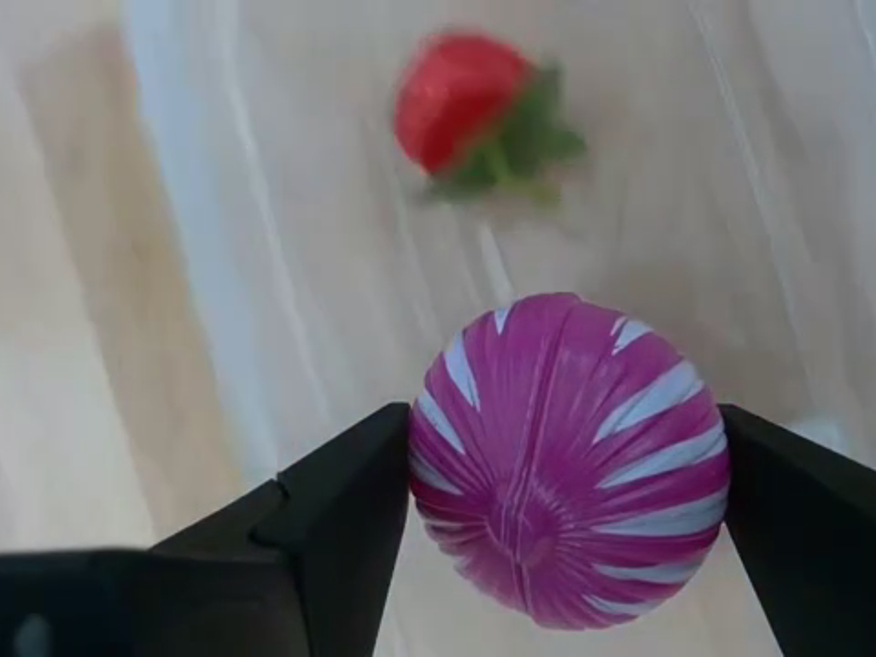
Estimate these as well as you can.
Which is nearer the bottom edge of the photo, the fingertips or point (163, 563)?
point (163, 563)
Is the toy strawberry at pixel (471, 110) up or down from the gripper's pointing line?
up
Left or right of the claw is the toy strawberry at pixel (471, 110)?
left
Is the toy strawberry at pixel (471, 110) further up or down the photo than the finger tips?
up
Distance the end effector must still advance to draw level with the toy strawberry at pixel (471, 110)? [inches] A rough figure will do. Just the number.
1
